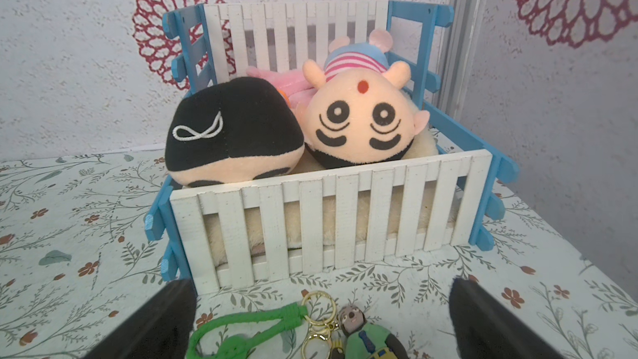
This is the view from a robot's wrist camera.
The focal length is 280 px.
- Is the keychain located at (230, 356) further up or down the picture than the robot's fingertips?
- Down
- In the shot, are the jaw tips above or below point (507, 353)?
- Above
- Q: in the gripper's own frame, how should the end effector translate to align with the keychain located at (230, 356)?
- Left by 6.9 cm and down by 13.9 cm
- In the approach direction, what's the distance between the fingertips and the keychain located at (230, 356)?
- 5.4 cm
